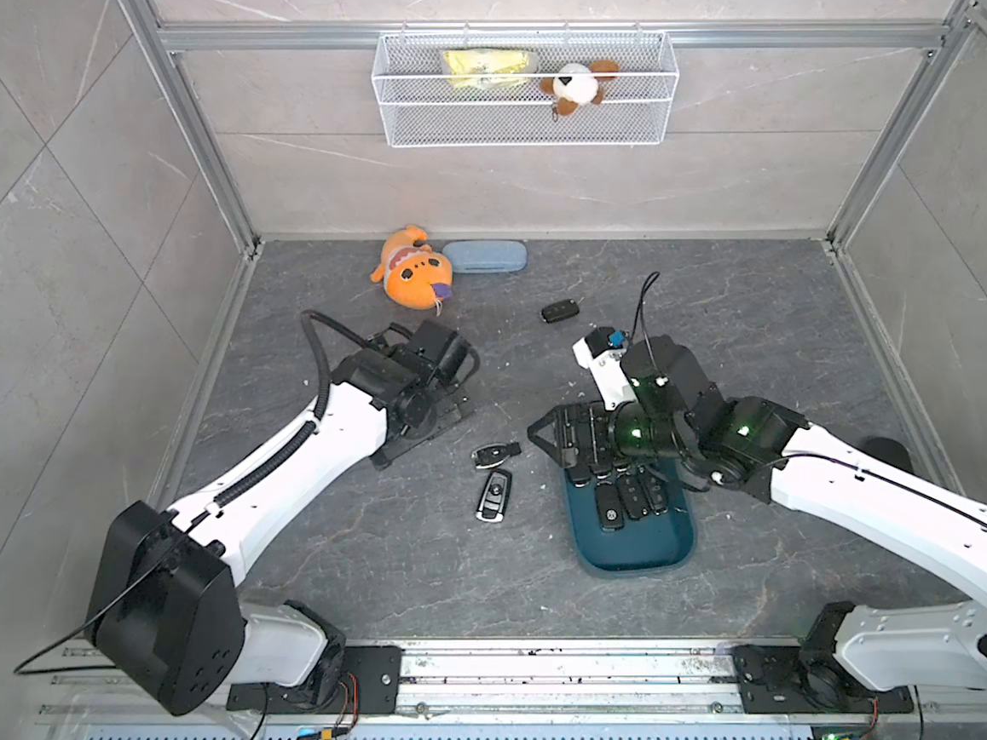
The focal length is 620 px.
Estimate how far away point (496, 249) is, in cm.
117.5
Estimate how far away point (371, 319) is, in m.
1.112
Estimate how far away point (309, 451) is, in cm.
50.2
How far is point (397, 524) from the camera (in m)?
0.878
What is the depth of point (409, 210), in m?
1.221
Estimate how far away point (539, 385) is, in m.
1.018
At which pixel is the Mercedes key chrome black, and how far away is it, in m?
(491, 455), 0.929 m
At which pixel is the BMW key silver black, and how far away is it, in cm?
(495, 491), 88.6 cm
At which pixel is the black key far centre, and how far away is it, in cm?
(565, 309), 110.5 cm
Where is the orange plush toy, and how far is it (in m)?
(416, 275), 1.062 m
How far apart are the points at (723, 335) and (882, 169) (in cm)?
41.6
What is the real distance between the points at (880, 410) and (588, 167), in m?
0.632
